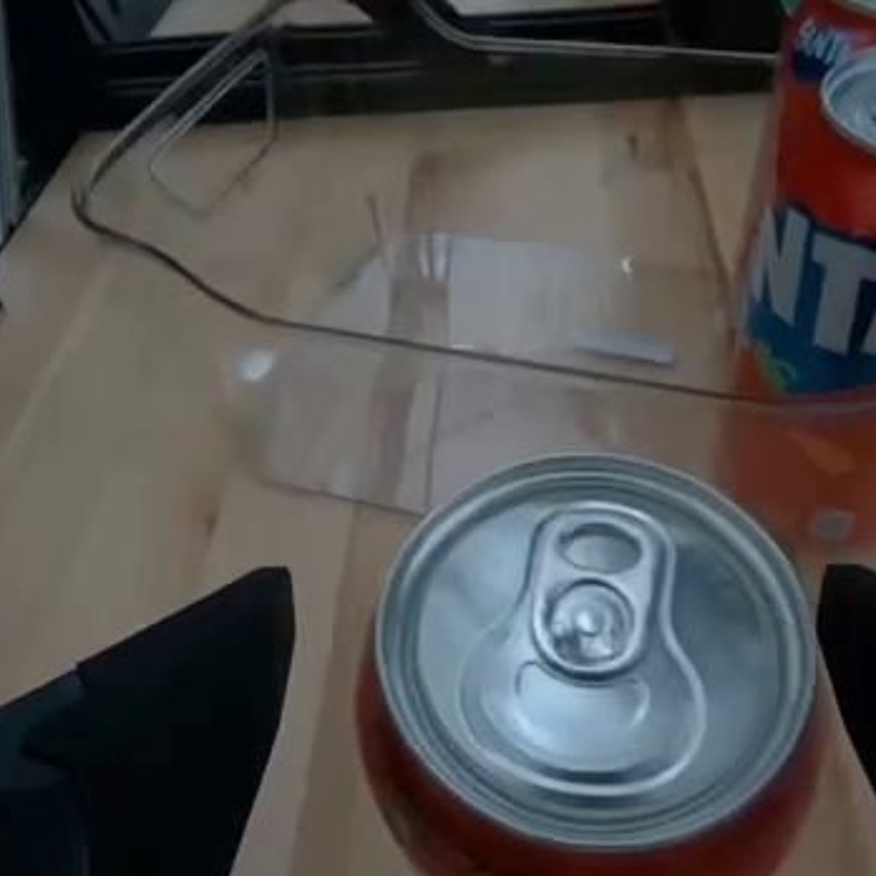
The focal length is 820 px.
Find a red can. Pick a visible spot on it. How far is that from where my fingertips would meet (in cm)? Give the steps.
Where the fingertips would meet: at (541, 600), depth ≈ 10.9 cm
Red can: at (590, 670), depth ≈ 9.9 cm
Forward = object depth - fingertip depth = 9.9 - 10.9 = -1.0 cm
Right of the fingertips ≈ 0.5 cm
Down from the fingertips ≈ 0.7 cm
Straight-line distance = sqrt(forward^2 + right^2 + down^2) = sqrt((-1.0)^2 + 0.5^2 + 0.7^2) = 1.3 cm
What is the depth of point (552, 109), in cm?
44.3
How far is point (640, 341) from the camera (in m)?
0.318
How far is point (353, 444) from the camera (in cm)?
29.6
